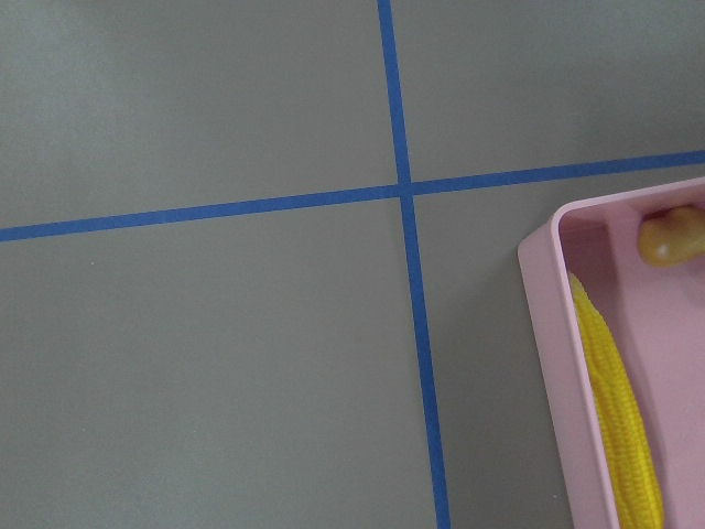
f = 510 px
estimated depth of the corn at (618, 419): 33.4cm.
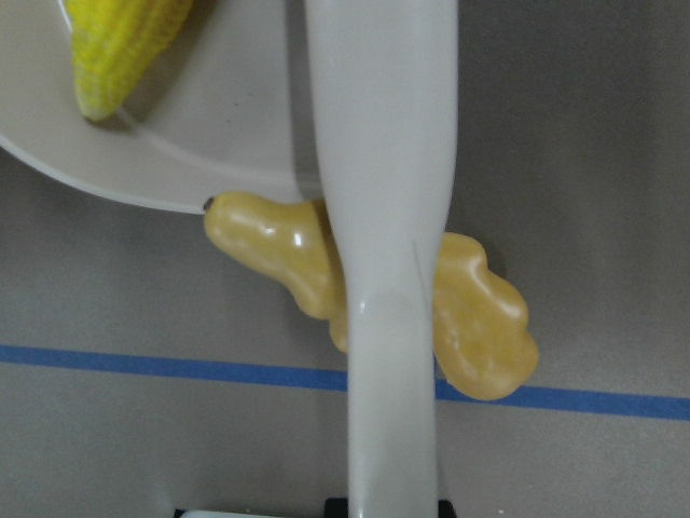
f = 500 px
estimated depth of the ginger root at (474, 313): 18.3cm.
